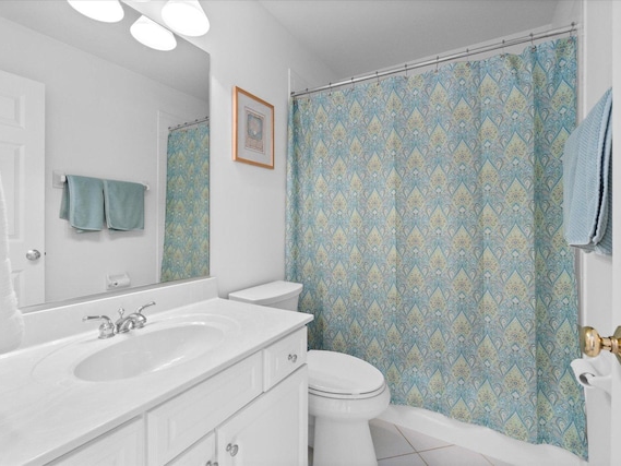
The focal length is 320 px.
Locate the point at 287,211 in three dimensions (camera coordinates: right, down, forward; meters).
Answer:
(-0.15, -0.14, 2.13)

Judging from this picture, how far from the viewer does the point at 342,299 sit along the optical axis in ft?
6.53

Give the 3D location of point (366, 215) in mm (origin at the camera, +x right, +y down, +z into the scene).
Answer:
(330, -103, 1910)

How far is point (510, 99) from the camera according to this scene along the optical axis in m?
1.55

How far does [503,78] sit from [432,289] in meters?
1.11

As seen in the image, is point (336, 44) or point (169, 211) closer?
point (169, 211)

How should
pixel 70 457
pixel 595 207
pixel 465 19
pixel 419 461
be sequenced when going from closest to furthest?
pixel 70 457 → pixel 595 207 → pixel 419 461 → pixel 465 19

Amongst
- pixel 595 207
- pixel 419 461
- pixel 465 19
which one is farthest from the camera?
pixel 465 19

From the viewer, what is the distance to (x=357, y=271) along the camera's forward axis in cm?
194

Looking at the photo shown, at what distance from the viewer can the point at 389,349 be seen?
6.07 feet

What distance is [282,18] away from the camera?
6.61ft

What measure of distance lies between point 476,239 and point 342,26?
1.59m

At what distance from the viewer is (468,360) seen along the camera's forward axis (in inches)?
65.8

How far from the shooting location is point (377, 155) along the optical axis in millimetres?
1883

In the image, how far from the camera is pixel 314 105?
81.5 inches

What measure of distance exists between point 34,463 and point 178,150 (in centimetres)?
118

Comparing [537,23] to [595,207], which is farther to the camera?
[537,23]

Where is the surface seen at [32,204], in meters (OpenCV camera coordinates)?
(-0.83, -0.08, 0.95)

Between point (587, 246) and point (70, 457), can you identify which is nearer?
point (70, 457)

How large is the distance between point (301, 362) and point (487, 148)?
134 cm

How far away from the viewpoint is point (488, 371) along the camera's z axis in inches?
63.6

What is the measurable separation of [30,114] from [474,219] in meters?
1.84

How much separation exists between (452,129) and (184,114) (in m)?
1.33
